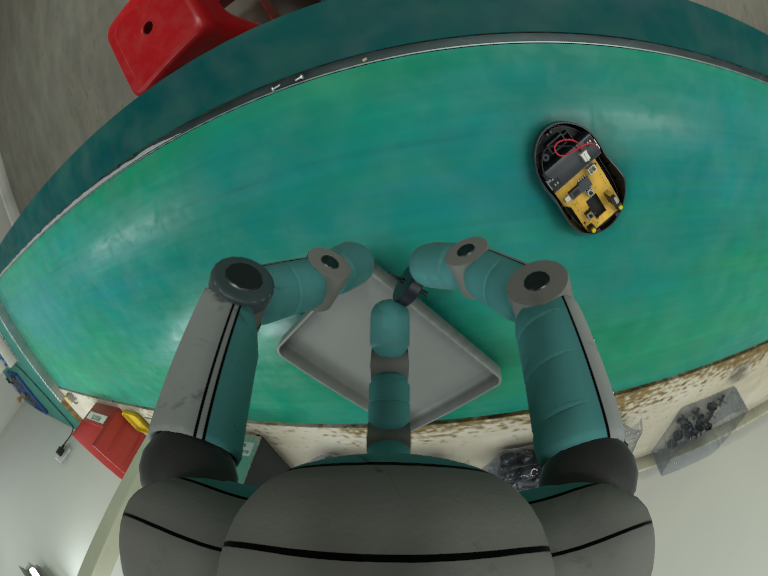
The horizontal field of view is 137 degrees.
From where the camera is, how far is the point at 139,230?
11.25 inches

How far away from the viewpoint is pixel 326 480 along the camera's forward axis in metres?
0.029

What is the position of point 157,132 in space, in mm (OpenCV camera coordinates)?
(-211, -145, 224)

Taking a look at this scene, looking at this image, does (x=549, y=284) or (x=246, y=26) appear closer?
(x=549, y=284)

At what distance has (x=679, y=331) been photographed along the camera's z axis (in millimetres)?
281

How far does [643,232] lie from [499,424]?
29.3 centimetres

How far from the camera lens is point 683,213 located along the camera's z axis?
210mm

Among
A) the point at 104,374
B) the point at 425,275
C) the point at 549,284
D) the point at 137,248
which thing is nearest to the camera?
the point at 549,284

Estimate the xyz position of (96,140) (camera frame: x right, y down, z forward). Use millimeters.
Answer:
(-315, -162, 226)

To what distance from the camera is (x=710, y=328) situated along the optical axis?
0.273 m

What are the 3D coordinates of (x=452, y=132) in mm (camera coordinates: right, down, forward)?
(50, -114, 213)

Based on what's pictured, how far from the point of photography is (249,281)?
0.095m

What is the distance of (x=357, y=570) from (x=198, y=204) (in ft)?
1.041

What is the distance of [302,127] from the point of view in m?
0.221

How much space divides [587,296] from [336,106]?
11.10 inches

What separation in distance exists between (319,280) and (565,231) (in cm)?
22.2

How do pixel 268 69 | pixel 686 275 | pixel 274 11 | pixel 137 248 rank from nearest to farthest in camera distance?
pixel 268 69, pixel 686 275, pixel 137 248, pixel 274 11

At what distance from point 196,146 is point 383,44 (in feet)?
0.589

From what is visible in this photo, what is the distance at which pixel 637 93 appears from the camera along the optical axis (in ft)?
0.548

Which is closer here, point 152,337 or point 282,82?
point 282,82

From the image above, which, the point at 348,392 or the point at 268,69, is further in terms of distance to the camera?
the point at 348,392

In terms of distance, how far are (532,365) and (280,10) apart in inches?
43.90

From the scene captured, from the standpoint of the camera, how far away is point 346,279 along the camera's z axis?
0.426 feet
